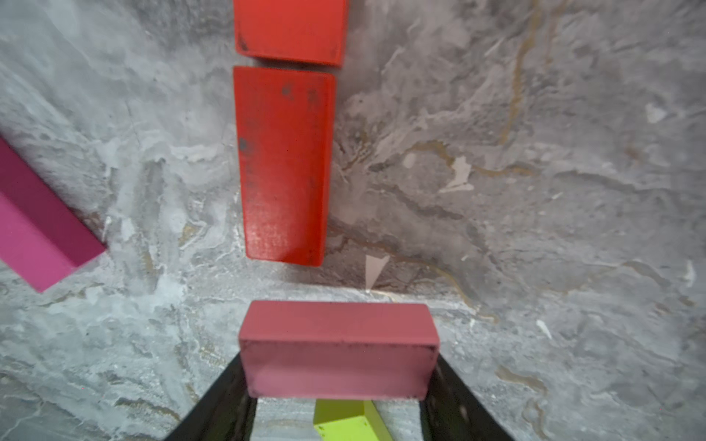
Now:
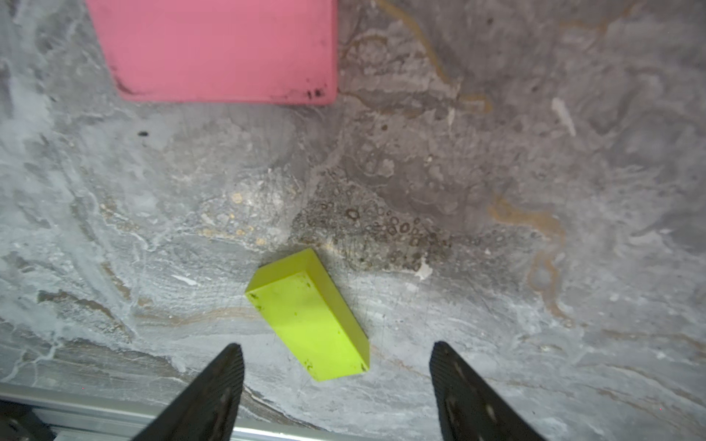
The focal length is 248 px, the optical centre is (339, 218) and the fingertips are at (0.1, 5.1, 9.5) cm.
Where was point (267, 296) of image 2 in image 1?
[331, 428]
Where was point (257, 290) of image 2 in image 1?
[324, 424]
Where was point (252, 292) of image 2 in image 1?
[320, 425]
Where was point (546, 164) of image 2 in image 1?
[533, 352]
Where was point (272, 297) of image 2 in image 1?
[334, 428]
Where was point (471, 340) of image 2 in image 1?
out of view
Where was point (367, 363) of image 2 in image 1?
out of view
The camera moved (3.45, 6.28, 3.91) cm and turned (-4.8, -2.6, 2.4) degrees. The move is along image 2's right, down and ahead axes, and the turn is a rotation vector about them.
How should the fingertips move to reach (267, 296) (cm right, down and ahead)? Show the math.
Match in image 1: (331, 428)
Lens distortion: small, but non-square pixels can throw off triangulation
Depth by eye ≈ 9.9 cm
Right of the camera ≈ -2.9 cm
Down from the camera ≈ 2.9 cm
From the fingertips = (right, down, depth) − fingertips = (-2.9, 2.9, 9.9) − (0.1, 5.1, 9.5) = (-3.0, -2.2, 0.4) cm
Would closing now pinch that exact spot? maybe
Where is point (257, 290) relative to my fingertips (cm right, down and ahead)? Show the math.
Match in image 1: (324, 424)
Lens distortion: small, but non-square pixels can throw off triangulation
Depth by eye ≈ 9.8 cm
Right of the camera ≈ -3.2 cm
Down from the camera ≈ 2.7 cm
From the fingertips = (right, down, depth) − fingertips = (-3.2, 2.7, 9.8) − (0.1, 5.1, 9.5) = (-3.3, -2.4, 0.3) cm
Would closing now pinch that exact spot? no
